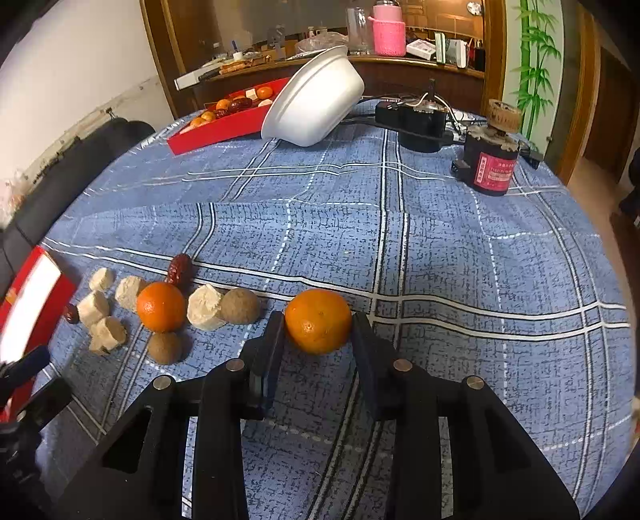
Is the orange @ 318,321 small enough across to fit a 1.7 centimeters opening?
nope
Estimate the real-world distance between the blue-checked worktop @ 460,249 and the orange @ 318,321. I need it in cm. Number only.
11.2
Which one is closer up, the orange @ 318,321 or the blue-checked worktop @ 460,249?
orange
